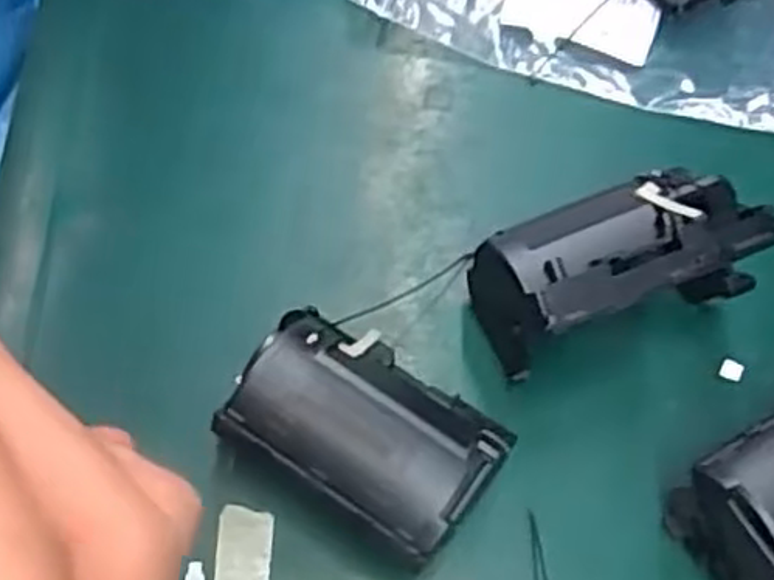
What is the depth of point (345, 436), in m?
0.230
